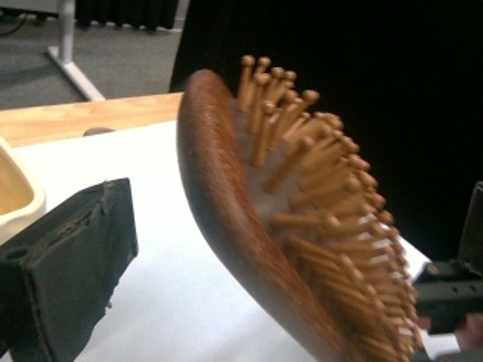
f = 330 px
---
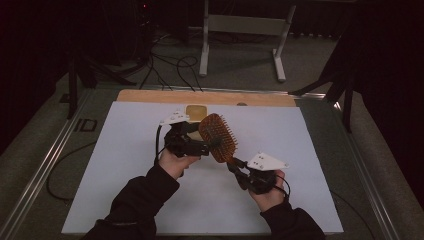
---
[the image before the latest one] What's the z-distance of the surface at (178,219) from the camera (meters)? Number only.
0.36
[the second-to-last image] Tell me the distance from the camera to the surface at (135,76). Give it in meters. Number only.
1.79
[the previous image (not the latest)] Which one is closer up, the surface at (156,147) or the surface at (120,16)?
surface at (156,147)
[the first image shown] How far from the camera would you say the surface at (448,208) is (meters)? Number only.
0.99
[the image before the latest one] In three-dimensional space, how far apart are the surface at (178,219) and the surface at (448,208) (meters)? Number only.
0.95
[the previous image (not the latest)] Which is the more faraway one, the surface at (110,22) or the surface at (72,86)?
surface at (110,22)
